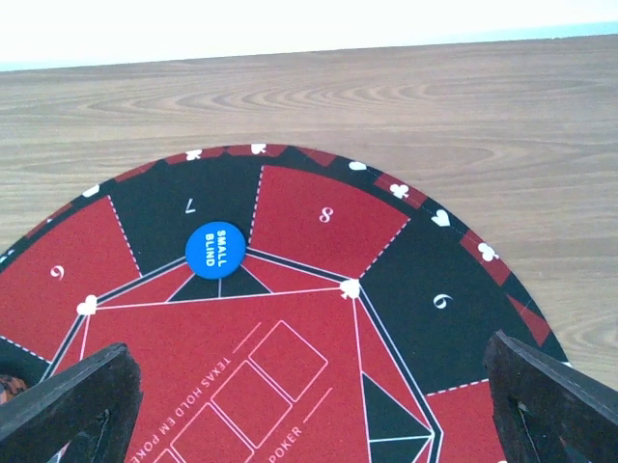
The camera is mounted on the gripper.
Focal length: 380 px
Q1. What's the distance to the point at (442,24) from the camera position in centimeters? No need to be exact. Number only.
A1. 40

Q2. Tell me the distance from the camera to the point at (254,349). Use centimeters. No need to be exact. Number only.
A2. 27

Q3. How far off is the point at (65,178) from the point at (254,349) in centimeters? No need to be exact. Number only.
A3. 24

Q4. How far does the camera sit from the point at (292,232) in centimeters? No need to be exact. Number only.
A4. 31

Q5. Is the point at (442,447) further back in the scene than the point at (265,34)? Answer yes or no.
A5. no

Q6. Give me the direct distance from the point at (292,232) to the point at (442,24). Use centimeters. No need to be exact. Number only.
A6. 29

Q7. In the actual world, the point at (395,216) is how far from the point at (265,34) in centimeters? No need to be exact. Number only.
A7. 25

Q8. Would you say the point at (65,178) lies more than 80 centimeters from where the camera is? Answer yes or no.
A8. no

